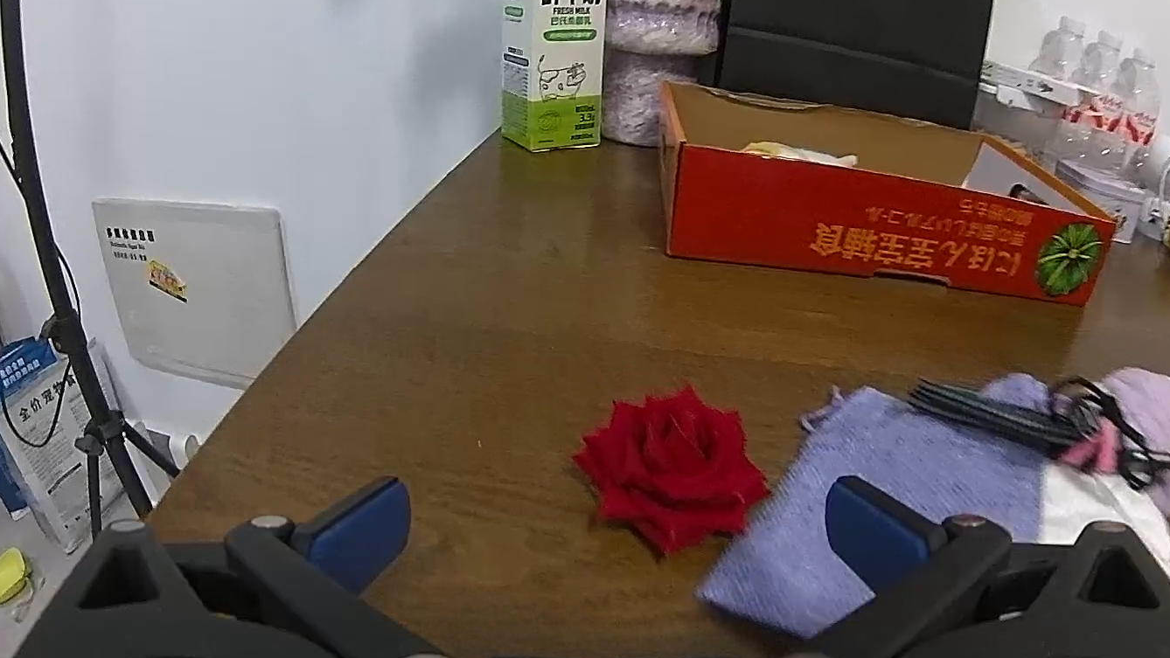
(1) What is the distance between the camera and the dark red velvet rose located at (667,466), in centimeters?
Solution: Its depth is about 20 cm.
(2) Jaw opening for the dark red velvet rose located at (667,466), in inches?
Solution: My estimate is 2 in.
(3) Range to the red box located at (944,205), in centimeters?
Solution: The red box located at (944,205) sits about 36 cm away.
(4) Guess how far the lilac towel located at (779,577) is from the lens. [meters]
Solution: Close to 0.19 m.
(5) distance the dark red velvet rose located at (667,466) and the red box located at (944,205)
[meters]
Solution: I'd say 0.27 m.
